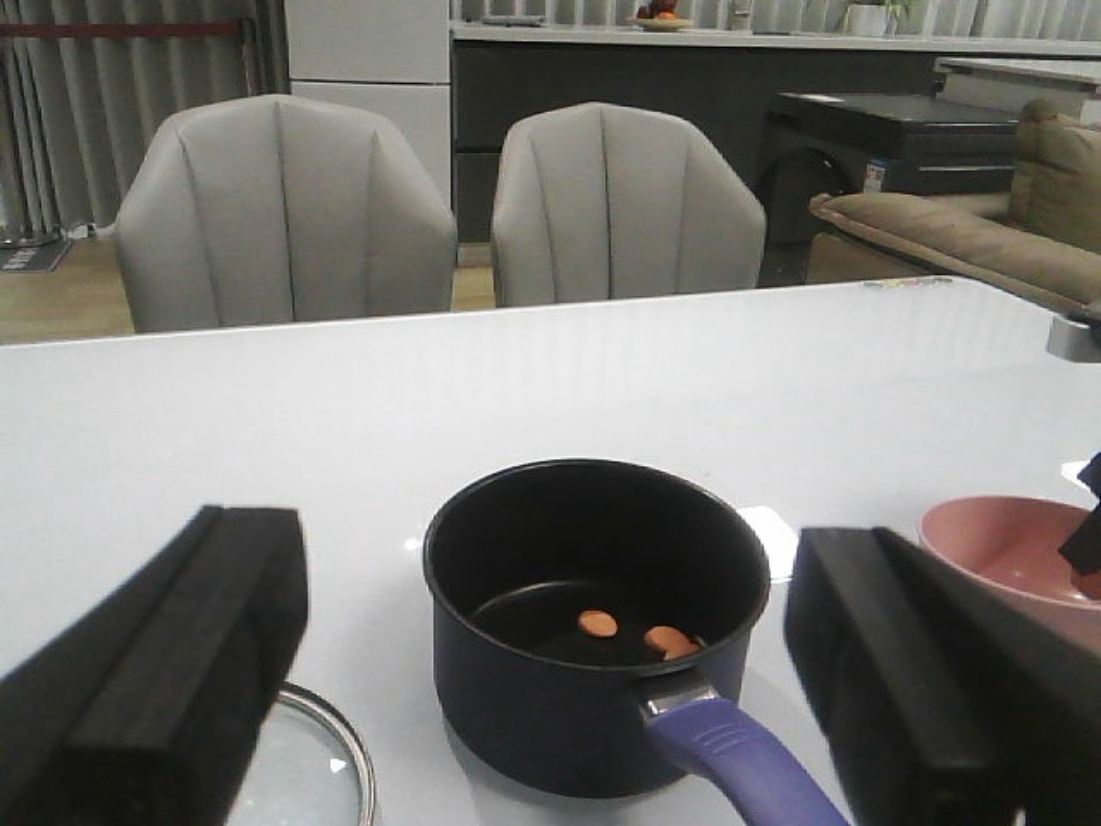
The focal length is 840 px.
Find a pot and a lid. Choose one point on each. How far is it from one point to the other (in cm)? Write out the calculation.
Pot: at (575, 713), depth ≈ 35.8 cm
Lid: at (312, 775), depth ≈ 39.4 cm
Gap in the image plane ≈ 12.8 cm
Depth gap = 39.4 − 35.8 = 3.6 cm
Straight-line distance = √(gap in the image plane² + depth gap²) = √(12.8² + 3.6²) = 13.3 cm
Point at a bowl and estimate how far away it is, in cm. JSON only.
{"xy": [1003, 541], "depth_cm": 53.4}
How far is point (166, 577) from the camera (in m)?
0.09
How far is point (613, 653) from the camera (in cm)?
46.6
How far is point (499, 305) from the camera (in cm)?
131.4
